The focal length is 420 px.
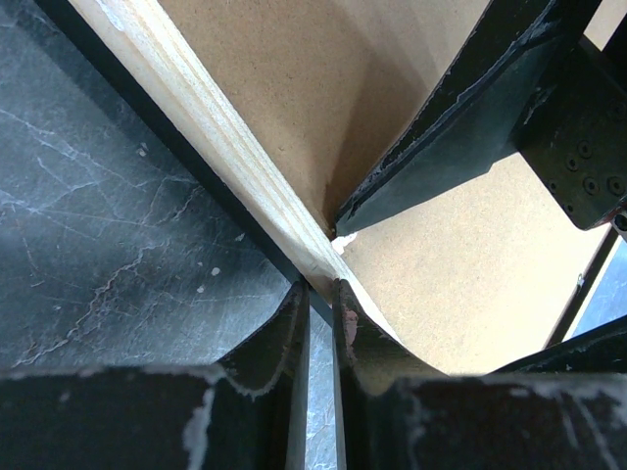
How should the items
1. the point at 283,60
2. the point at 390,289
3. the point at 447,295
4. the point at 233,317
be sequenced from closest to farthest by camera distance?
1. the point at 283,60
2. the point at 233,317
3. the point at 390,289
4. the point at 447,295

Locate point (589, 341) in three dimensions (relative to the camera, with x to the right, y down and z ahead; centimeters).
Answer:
(6.2, 2.4, 9.3)

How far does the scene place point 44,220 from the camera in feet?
0.339

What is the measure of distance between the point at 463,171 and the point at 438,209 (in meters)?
0.049

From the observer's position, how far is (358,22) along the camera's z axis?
0.139 meters

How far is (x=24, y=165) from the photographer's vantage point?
98 millimetres

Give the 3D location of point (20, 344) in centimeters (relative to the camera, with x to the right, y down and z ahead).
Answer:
(-7.4, 2.7, 10.7)

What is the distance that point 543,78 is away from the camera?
122 millimetres

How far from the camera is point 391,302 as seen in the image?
7.51 inches

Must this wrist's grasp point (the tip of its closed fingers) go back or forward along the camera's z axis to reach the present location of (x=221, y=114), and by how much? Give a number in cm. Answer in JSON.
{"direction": "back", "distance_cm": 4.5}

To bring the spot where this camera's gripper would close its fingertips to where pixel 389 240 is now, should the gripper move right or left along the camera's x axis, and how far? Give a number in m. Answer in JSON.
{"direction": "right", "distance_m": 0.030}

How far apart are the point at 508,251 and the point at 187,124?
0.224 m

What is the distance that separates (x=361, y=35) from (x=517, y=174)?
0.500ft

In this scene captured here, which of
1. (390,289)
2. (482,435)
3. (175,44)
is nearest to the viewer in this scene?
(482,435)

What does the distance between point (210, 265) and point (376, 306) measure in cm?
7.8

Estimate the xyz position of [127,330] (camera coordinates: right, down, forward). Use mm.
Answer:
(-54, 28, 125)

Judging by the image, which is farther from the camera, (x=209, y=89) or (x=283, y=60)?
(x=283, y=60)

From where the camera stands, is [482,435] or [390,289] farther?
[390,289]

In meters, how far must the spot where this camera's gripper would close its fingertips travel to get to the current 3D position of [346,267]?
0.012

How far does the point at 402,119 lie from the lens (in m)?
0.165

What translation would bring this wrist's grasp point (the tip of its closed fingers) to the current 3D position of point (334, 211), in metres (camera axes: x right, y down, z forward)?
(0.005, -0.027, 0.004)

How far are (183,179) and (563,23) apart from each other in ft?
0.358

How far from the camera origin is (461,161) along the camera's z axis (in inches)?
5.63

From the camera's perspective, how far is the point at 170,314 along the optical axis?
0.435ft

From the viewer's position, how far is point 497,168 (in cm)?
22.8

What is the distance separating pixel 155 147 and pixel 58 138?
23mm

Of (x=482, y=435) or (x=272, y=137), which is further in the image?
(x=272, y=137)
